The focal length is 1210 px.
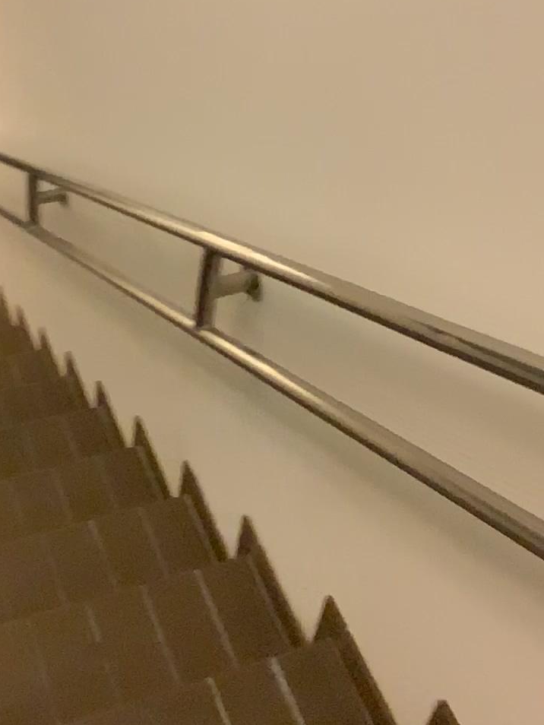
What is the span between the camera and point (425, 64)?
132 cm

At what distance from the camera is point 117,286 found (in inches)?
102

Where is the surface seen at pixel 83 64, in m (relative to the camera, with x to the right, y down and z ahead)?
(-0.40, -0.64, 2.54)

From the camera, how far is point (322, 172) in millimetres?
1620

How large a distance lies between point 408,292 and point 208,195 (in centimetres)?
65

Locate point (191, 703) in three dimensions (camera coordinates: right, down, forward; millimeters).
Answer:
(-127, 528, 1935)

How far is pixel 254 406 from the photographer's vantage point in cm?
204

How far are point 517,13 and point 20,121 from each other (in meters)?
2.25

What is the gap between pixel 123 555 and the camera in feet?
7.95

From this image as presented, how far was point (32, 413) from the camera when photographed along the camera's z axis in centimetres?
324

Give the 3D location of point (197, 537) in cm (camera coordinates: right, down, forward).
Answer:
(-15, 34, 241)

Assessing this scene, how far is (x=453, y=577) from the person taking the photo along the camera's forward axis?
155cm

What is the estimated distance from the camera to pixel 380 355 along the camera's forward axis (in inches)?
62.7

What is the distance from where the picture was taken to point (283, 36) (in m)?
1.63
